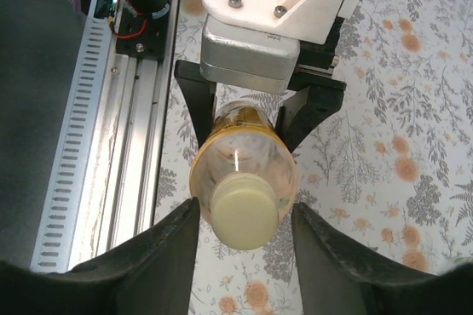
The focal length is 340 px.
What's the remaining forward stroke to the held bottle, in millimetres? Along the gripper's pointing direction, the held bottle lies ahead of the fingertips by 28 millimeters.
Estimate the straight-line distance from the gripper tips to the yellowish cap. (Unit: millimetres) The distance separating the yellowish cap from the fingertips is 8 millimeters.
